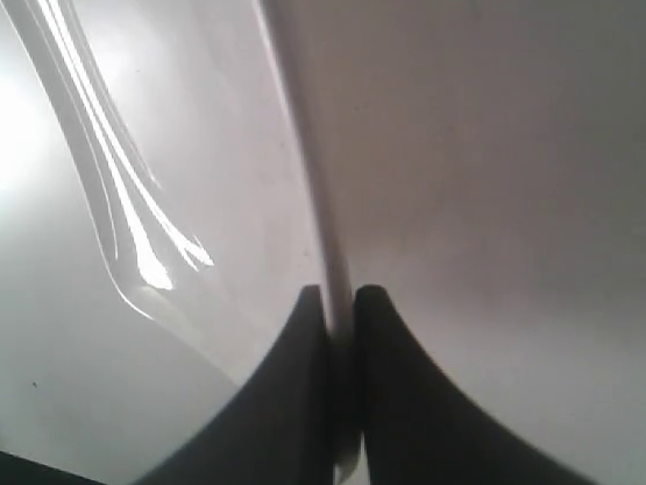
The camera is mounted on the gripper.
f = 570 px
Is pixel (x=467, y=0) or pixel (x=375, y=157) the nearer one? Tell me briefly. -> The nearer one is pixel (x=467, y=0).
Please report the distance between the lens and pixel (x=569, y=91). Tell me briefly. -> About 17.0 centimetres from the camera.
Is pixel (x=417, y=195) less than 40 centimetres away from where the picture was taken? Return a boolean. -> True
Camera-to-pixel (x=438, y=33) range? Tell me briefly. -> 18.5 centimetres.
